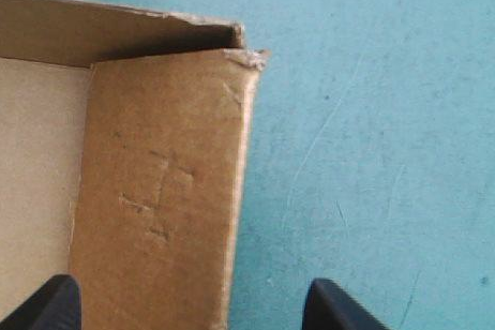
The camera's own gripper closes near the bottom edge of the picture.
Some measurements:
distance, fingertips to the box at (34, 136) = 0.15 metres.
